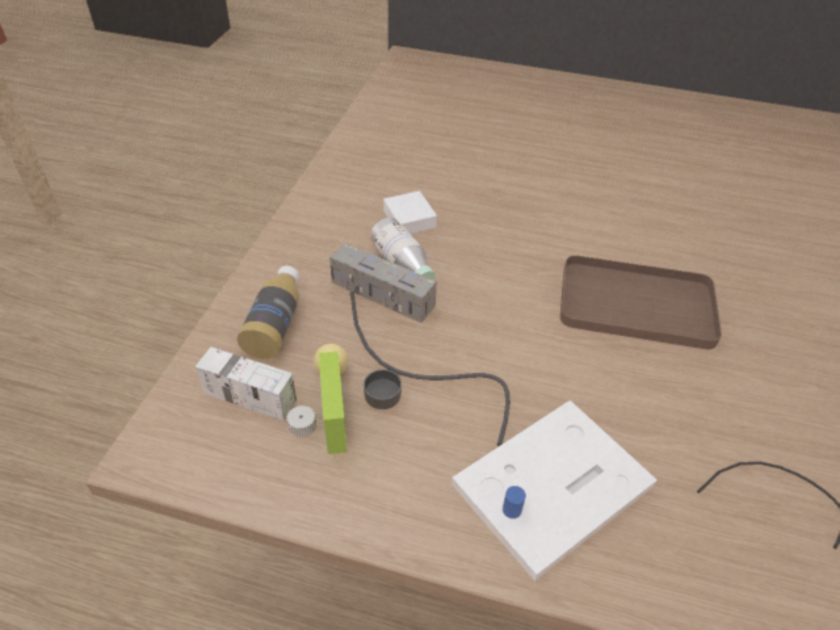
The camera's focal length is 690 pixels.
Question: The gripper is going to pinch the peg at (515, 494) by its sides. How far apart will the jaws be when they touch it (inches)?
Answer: 0.9

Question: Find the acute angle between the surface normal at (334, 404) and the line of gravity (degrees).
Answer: 0

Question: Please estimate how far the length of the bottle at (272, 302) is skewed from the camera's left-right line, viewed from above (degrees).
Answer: 80

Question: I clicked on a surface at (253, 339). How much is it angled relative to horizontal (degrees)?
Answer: 90

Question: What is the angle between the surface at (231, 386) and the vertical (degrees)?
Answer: 1

